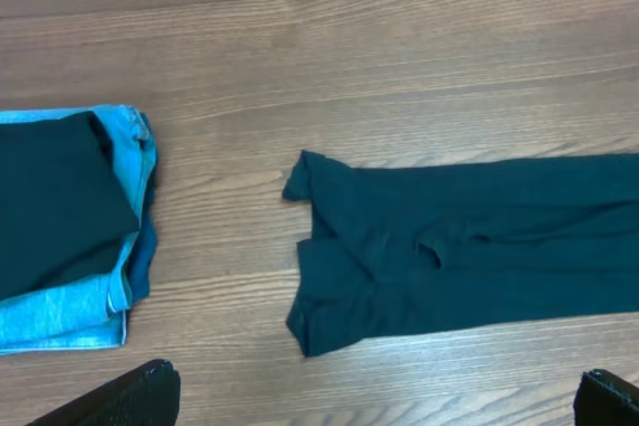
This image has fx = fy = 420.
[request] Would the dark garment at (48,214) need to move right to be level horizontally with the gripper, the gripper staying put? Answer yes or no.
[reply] yes
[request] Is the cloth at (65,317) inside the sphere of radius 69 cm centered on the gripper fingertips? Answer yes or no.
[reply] yes
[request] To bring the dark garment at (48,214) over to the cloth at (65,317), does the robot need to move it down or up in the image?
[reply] down
